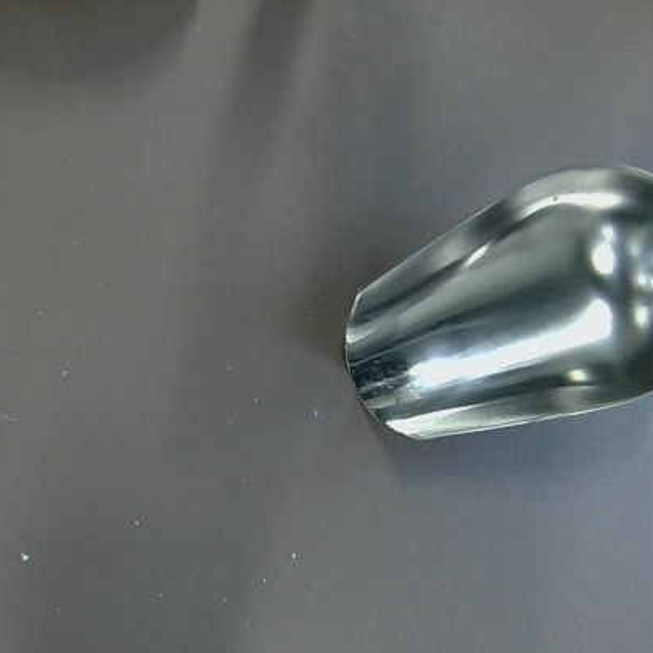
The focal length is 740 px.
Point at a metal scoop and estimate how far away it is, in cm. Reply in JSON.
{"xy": [534, 306], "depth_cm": 30.4}
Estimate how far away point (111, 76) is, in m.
0.352
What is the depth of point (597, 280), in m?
0.294
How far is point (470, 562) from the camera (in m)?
0.318
